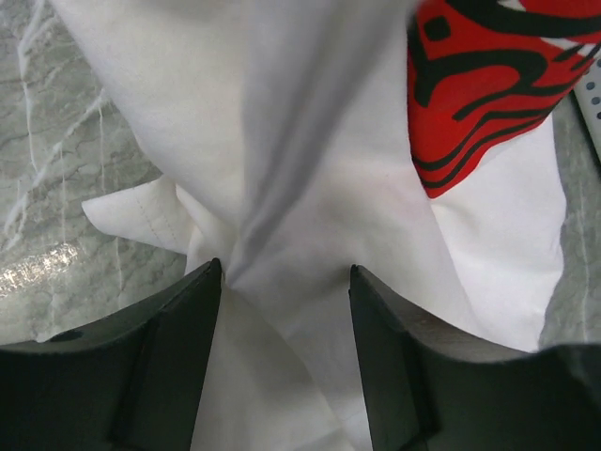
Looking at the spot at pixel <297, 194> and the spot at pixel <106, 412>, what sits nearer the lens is the spot at pixel <106, 412>.
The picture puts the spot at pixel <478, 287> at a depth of 204 mm.
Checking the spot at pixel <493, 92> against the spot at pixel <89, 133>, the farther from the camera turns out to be the spot at pixel <89, 133>.
